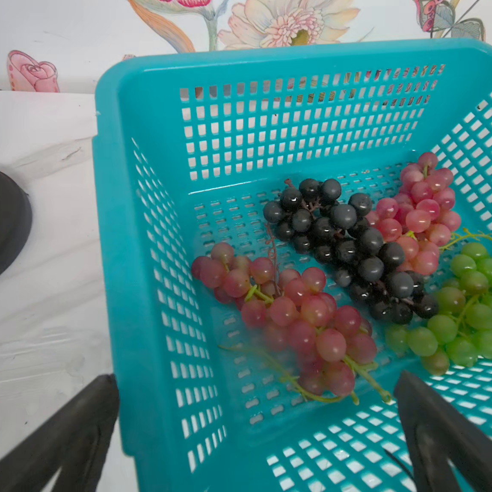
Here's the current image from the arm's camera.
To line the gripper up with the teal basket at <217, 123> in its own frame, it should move 3.0 cm left and 5.7 cm up.
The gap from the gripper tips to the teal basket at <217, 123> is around 17.3 cm.
